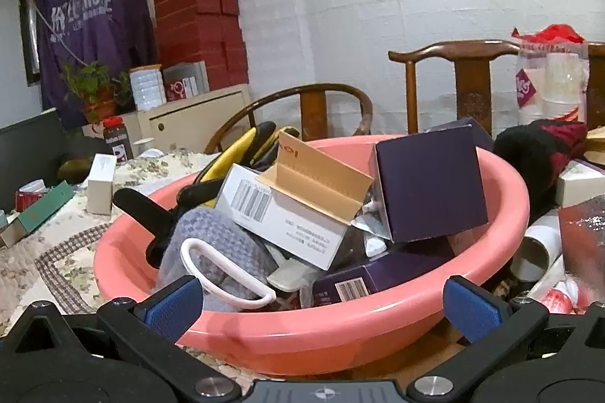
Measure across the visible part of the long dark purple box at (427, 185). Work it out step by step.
Physical size ≈ 5.5 cm
Opposite edges: (417, 134), (437, 236)
Size in pixels = √((437 − 417)² + (236 − 134)²) = 104 px
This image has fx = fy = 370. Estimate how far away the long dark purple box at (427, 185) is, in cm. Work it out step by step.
Distance = focal length × physical size ÷ size in pixels = 370 × 5.5 ÷ 104 = 19.6 cm
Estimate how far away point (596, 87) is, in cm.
102.1
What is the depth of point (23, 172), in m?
0.973
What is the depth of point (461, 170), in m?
0.188
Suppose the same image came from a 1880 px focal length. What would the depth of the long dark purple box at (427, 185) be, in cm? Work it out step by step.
Distance = focal length × physical size ÷ size in pixels = 1880 × 5.5 ÷ 104 = 99.4 cm
